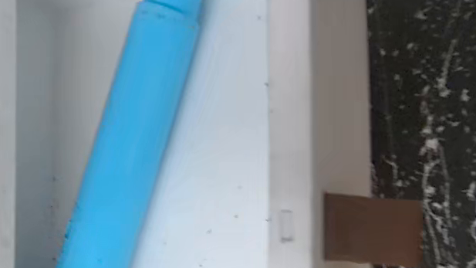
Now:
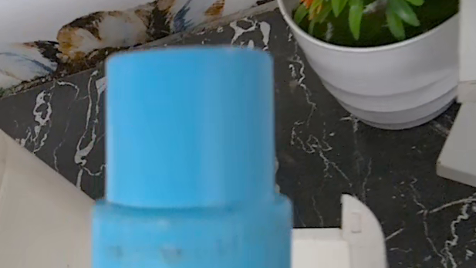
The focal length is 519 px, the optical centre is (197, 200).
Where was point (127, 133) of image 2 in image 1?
moved
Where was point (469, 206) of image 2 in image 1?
out of view
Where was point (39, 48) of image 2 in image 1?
out of view
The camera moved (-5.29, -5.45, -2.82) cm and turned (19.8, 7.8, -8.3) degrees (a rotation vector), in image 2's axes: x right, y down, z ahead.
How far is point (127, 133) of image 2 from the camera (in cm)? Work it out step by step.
In image 1: it moved, so can't triangulate
Depth by eye ≈ 7.0 cm
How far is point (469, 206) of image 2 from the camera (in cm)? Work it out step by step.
In image 1: out of view, so can't triangulate
Depth by eye ≈ 34.3 cm
